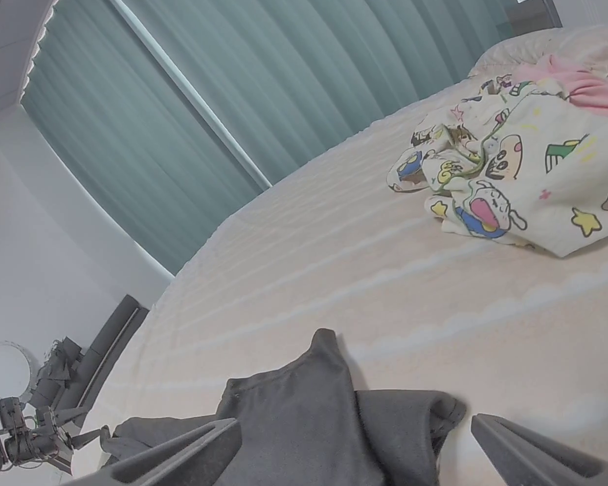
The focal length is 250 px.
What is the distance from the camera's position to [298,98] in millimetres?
1413

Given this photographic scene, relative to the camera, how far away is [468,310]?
14.8cm

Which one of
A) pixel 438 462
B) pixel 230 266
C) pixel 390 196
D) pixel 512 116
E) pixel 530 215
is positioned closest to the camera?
pixel 438 462

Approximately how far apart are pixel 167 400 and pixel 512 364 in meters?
0.460

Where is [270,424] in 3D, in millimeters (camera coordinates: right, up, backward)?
(-32, -145, -175)

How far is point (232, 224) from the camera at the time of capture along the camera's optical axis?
1.248 m

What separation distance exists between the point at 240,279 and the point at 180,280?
2.294 ft

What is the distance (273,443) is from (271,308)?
0.192 meters

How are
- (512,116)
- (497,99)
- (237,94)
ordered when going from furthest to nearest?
(237,94)
(497,99)
(512,116)

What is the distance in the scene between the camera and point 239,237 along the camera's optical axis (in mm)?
864

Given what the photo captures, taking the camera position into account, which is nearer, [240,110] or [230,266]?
[230,266]

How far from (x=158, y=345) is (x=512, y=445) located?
0.733 metres

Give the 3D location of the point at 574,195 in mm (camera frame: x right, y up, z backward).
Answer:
(167, 41, -107)

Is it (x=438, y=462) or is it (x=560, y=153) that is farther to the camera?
(x=560, y=153)

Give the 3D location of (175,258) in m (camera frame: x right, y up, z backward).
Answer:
(-1.254, -0.113, -2.398)

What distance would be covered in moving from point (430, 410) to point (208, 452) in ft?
0.348

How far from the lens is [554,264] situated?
12.5 cm

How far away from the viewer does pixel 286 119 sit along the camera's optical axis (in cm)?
149.8

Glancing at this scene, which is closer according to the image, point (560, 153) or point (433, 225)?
point (560, 153)

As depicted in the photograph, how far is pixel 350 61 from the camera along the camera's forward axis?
4.050ft

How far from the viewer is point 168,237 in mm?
2255

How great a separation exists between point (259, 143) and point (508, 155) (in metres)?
1.612

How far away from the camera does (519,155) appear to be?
0.540ft
